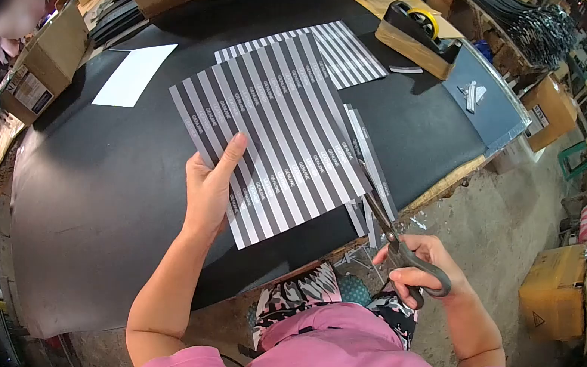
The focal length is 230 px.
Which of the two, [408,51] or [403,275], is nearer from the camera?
[403,275]

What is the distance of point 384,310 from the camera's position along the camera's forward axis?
0.472m

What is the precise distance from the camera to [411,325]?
1.501 feet

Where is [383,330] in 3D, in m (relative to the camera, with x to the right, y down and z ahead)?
(0.172, 0.295, 0.361)

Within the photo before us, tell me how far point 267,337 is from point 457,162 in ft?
1.675

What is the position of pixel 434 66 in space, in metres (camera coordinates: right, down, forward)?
(0.315, -0.265, 0.396)

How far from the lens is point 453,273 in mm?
201

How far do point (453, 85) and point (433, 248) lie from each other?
41.6 centimetres

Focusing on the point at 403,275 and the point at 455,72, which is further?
the point at 455,72

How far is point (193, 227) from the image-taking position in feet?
0.764

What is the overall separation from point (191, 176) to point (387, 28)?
1.658ft

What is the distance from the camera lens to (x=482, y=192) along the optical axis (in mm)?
1109

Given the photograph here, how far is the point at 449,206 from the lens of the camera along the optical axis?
1083mm

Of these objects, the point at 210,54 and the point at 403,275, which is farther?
the point at 210,54

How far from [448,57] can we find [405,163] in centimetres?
28.4

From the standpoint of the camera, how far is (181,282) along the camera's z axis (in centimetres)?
23.8

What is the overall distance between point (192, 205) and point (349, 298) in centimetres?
48.4

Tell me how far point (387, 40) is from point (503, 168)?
1403mm

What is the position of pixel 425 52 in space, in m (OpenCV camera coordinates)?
(0.290, -0.292, 0.386)

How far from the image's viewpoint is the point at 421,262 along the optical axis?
0.206 metres

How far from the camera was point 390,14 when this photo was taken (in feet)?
1.237
